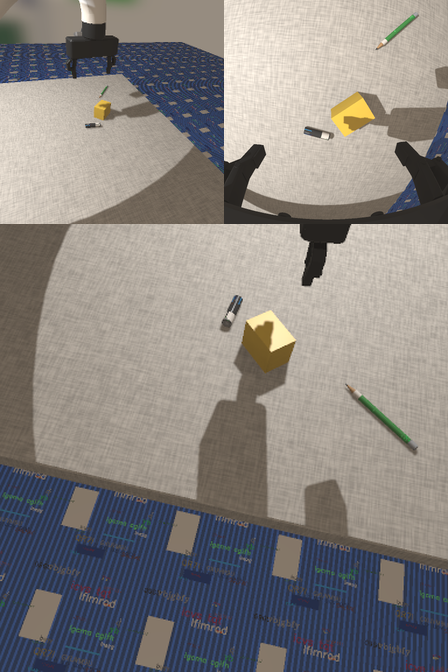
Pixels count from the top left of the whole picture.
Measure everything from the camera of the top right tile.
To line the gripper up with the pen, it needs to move 12.0 centimeters to the right.
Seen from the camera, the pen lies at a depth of 19.4 centimeters.
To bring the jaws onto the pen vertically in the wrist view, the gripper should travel 13.1 centimeters up.
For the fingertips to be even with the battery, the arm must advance 14.1 centimeters.
